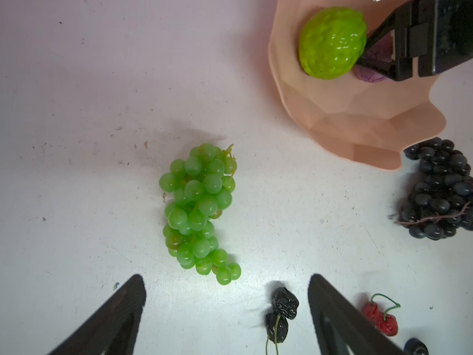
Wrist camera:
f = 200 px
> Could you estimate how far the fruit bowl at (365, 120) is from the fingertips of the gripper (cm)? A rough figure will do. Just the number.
31
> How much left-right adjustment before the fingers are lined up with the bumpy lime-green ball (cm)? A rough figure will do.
right 13
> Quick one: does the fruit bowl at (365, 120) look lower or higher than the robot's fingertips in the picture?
higher
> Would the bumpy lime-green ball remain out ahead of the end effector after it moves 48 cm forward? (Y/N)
N
